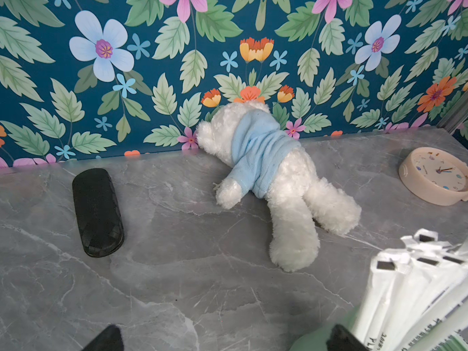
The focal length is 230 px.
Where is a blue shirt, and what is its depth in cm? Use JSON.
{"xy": [261, 144], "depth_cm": 36.7}
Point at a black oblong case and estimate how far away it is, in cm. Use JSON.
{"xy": [95, 200], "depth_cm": 37.0}
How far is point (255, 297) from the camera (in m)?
0.337
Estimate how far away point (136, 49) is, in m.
0.361
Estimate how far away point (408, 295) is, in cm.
11.0
